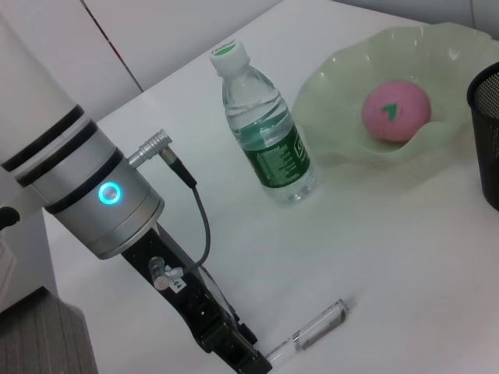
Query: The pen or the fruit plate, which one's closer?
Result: the pen
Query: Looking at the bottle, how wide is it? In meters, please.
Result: 0.059 m
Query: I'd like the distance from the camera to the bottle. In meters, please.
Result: 0.446 m
